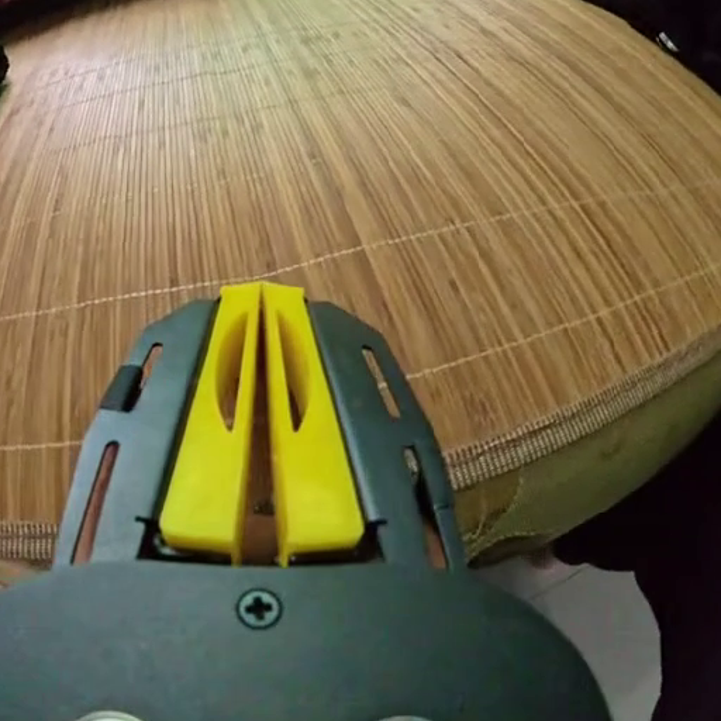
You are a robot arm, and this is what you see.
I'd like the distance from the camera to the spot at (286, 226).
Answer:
About 8.0 inches.
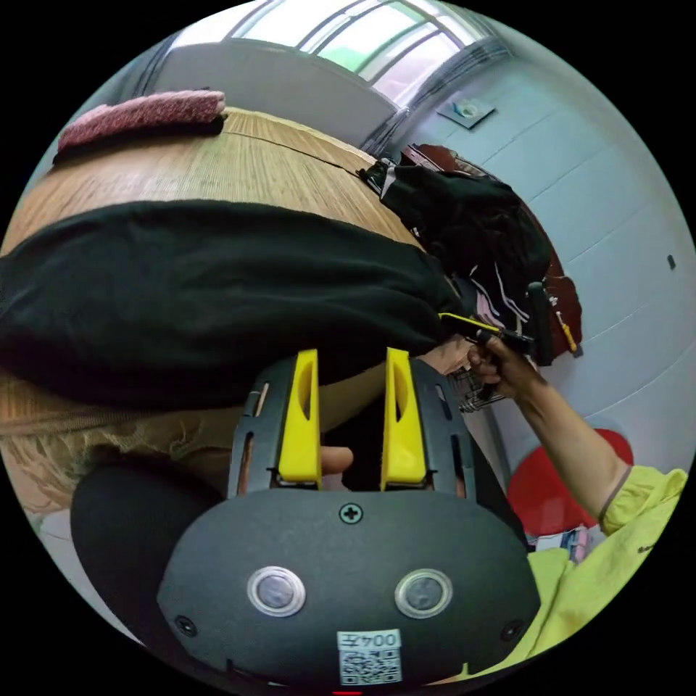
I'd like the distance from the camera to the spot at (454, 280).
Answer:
About 26.3 inches.
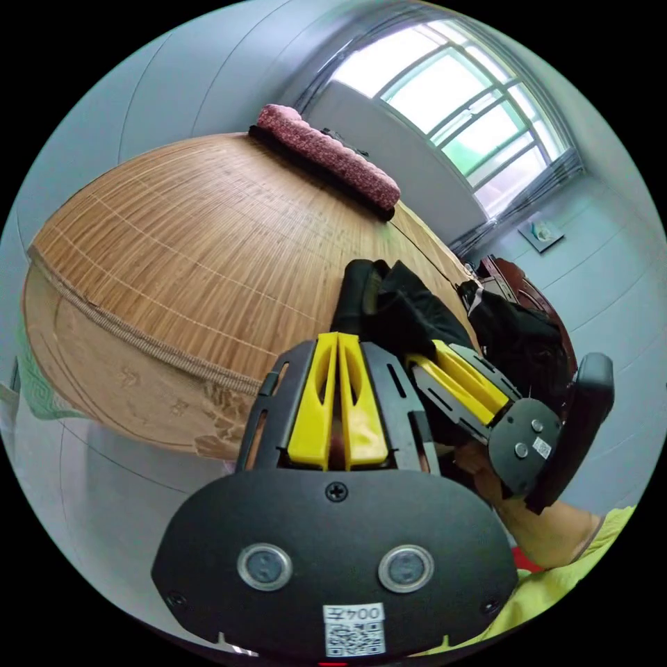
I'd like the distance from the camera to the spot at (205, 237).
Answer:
About 8.7 inches.
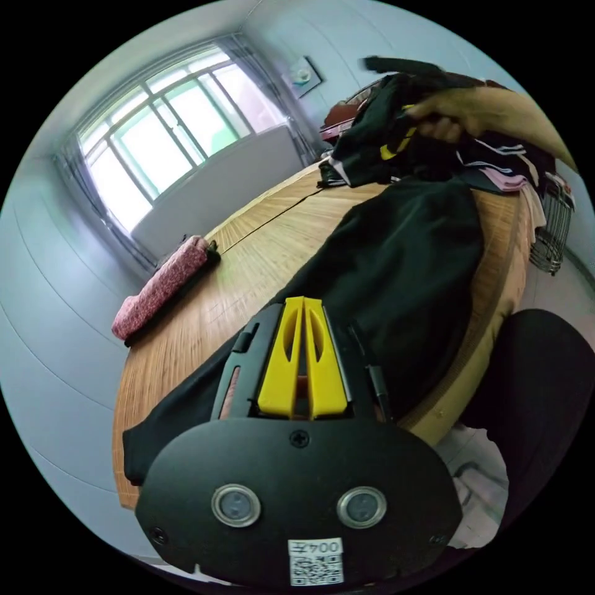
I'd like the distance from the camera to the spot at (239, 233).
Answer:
About 33.0 inches.
